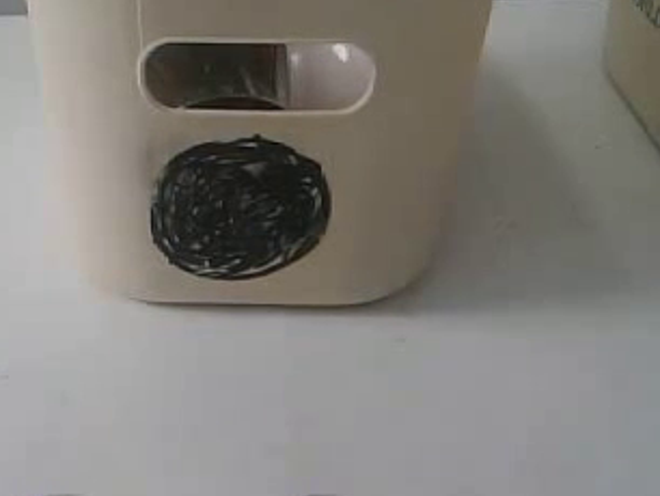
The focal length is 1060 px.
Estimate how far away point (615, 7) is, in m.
0.545
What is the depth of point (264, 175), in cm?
36.8
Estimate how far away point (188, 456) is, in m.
0.358
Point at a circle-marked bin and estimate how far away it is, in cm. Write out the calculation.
Pixel: (303, 208)
Opposite edges: (39, 63), (477, 63)
Size in the image = 477 − 39 = 438 px
Real size ≈ 14.8 cm
Depth = focal length × real size / size in the image = 1060 × 14.8 / 438 = 35.8 cm
